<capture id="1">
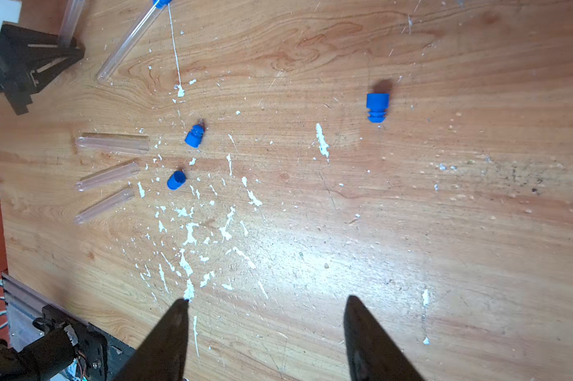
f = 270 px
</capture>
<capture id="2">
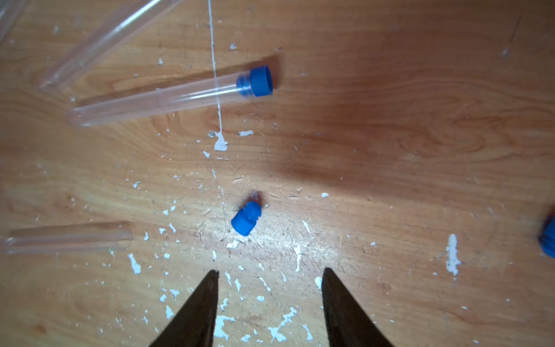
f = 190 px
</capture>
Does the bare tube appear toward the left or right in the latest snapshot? left
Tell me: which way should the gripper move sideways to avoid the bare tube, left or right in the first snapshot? right
